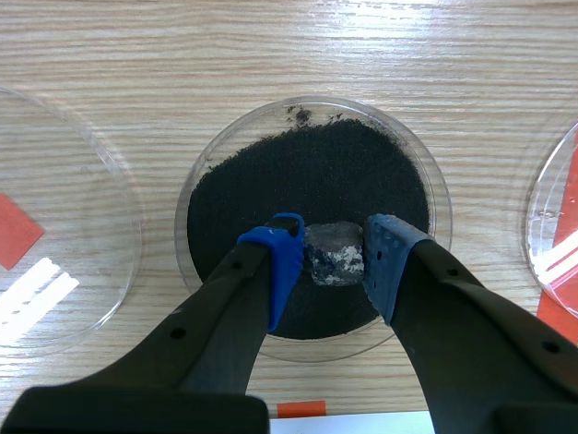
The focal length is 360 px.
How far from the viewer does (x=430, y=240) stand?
11.5 cm

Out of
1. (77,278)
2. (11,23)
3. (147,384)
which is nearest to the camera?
(147,384)

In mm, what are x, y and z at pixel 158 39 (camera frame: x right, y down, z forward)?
(-41, -56, 114)

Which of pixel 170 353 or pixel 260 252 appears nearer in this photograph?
pixel 170 353

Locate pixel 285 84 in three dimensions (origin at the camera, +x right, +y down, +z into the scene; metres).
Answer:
(-0.001, -0.043, 0.119)

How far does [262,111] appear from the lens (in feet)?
0.40

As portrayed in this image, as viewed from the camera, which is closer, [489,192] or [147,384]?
[147,384]

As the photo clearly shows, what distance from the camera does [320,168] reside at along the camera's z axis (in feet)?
0.41

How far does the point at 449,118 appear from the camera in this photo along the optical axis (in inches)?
4.89

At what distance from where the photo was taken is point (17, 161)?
0.12 metres

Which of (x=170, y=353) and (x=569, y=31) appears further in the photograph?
(x=569, y=31)

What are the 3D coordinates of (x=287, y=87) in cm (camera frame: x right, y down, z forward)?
(-0.1, -4.2, 12.0)

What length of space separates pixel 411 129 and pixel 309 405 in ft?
0.39

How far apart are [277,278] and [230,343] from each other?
0.118 ft

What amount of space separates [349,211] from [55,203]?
102 millimetres

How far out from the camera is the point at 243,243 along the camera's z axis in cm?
11.9

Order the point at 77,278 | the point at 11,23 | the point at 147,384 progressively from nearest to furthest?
the point at 147,384
the point at 11,23
the point at 77,278

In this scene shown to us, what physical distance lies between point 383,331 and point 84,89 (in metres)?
0.14

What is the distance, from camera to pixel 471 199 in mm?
132

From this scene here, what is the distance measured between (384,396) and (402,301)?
0.195 ft

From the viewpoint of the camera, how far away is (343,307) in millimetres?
136

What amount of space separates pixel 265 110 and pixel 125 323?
0.311 ft

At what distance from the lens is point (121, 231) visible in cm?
12.9
